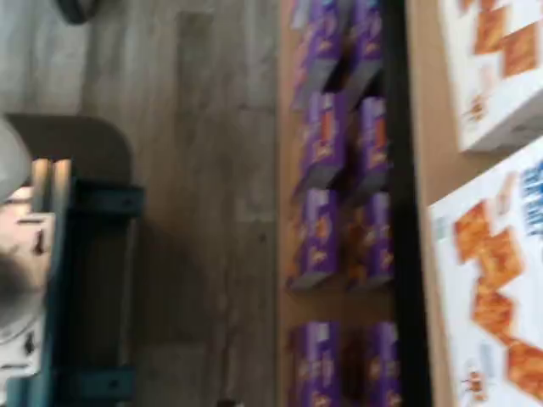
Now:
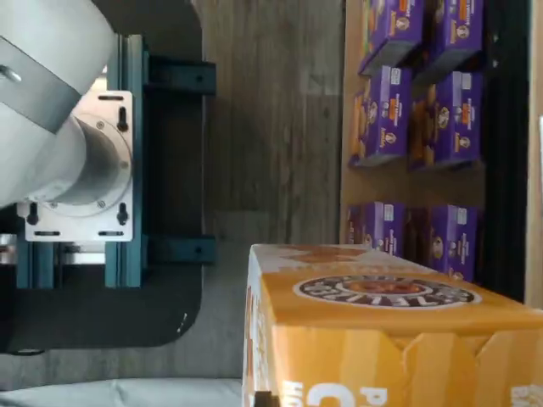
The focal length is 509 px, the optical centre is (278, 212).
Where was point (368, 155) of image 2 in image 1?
[301, 275]
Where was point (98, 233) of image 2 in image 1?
[2, 366]
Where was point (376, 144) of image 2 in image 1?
[307, 262]
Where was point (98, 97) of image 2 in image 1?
[17, 222]
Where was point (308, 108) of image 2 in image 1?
[244, 235]
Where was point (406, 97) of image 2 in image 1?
[336, 218]
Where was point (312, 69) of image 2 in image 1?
[248, 199]
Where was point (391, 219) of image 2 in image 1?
[326, 338]
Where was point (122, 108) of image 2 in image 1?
[41, 232]
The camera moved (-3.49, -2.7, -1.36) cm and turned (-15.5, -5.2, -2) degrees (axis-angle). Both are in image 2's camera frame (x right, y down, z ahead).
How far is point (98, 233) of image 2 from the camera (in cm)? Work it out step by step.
Same point in image 1: (2, 366)
Lens distortion: small
With the camera's turn undone = (2, 366) rotated by (15.5, 5.2, 2) degrees = (66, 212)
Disparity in x = 66 − 98 = -32 px
Pixels from centre = 66 − 278 = -212 px
Depth = (focal length × move right − pixels from centre × move ahead) ÷ disparity = (509 × (-3.49) − (-212) × (-1.36)) ÷ (-32) = (-1776.41 − 288.32) ÷ (-32) = -2064.73 ÷ (-32) = 64.5 cm
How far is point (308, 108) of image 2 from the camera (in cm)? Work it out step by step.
Same point in image 1: (244, 235)
Lens distortion: small
With the camera's turn undone = (244, 235) rotated by (15.5, 5.2, 2) degrees = (292, 95)
Disparity in x = 292 − 308 = -16 px
Pixels from centre = 292 − 278 = 14 px
Depth = (focal length × move right − pixels from centre × move ahead) ÷ disparity = (509 × (-3.49) − 14 × (-1.36)) ÷ (-16) = (-1776.41 − (-19.04)) ÷ (-16) = -1757.37 ÷ (-16) = 109.8 cm
